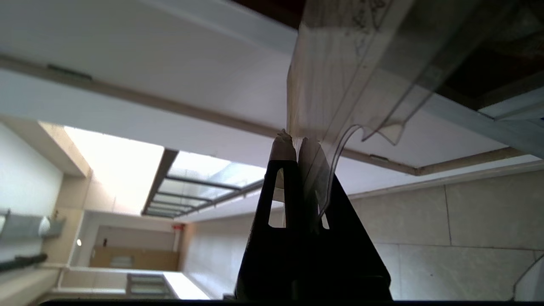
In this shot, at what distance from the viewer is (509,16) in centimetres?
30.8
